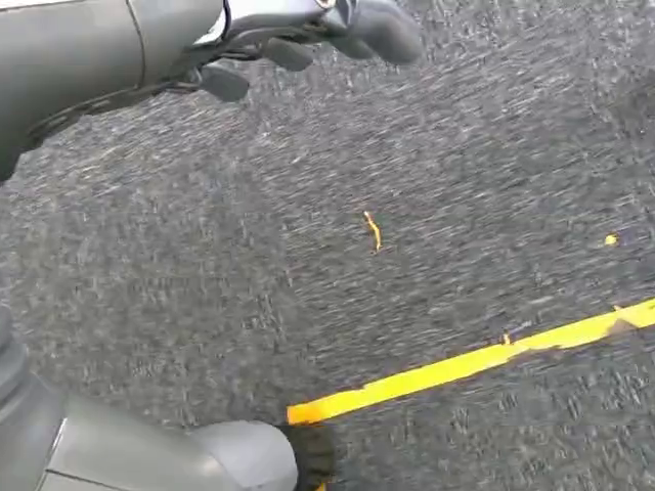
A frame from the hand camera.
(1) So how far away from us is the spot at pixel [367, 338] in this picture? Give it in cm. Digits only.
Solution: 47.6
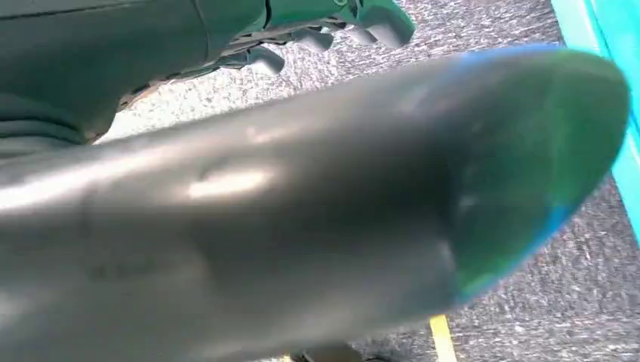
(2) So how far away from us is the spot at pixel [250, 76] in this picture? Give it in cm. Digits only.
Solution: 53.6
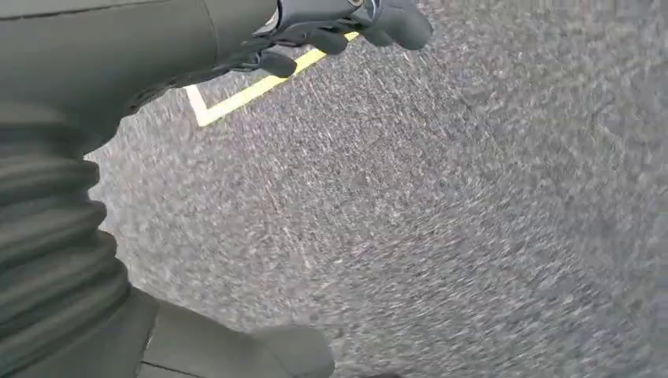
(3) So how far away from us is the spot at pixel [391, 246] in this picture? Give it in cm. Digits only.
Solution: 47.3
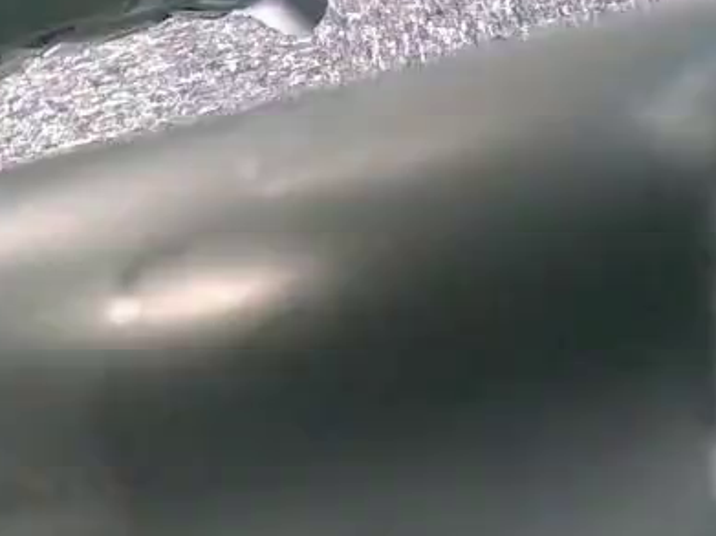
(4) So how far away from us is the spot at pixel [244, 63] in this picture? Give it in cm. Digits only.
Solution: 56.4
